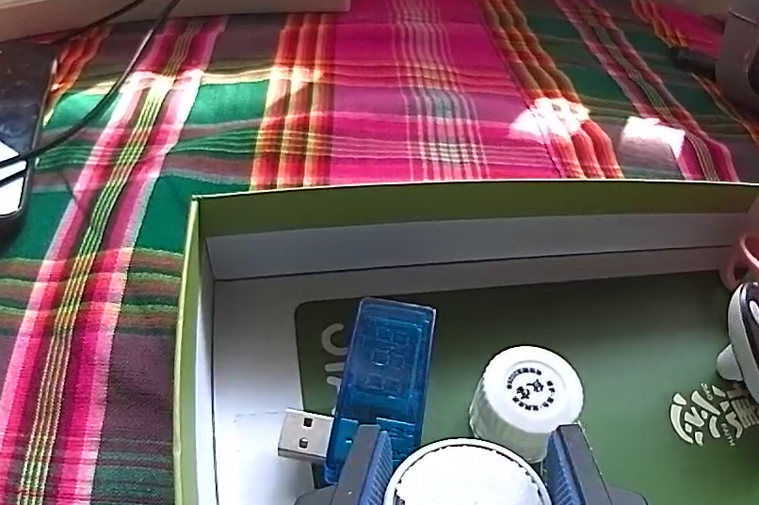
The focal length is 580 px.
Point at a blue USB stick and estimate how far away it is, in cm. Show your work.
Location: (384, 382)
Edge pixels: (339, 388), (425, 404)
Apparent size = sqrt((425 - 339)^2 + (404 - 388)^2) = 87 px
True size: about 2.2 cm
Distance = focal length * true size / apparent size = 580 * 2.2 / 87 = 14.7 cm
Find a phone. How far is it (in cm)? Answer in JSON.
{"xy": [3, 71], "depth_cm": 20.9}
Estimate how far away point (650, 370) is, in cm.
18.2
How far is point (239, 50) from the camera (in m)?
0.27
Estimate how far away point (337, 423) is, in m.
0.14
